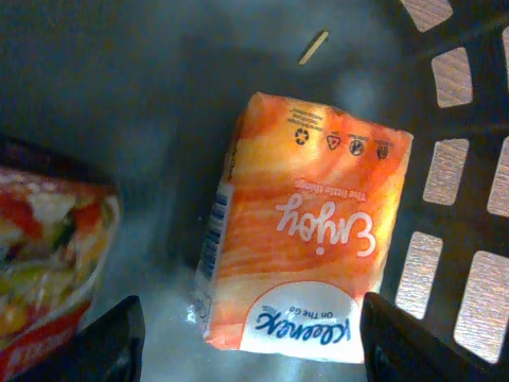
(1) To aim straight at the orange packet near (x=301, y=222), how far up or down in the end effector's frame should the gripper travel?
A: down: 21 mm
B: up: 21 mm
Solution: B
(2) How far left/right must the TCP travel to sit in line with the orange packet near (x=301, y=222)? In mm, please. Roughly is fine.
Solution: right: 14 mm
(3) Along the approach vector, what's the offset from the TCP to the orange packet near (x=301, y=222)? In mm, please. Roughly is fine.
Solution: 14 mm
